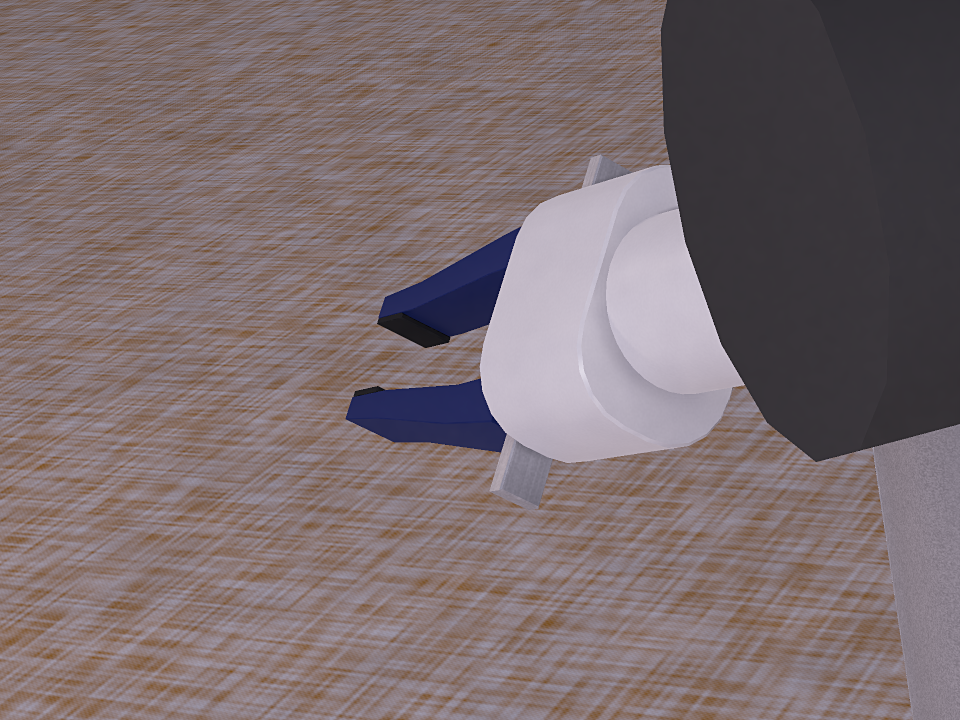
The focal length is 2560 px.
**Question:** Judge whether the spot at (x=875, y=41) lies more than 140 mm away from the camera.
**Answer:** Yes.

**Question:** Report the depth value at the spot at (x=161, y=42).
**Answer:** About 2756 mm.

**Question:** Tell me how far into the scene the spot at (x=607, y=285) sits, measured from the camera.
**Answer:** About 665 mm.

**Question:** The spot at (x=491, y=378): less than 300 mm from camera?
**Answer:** No.

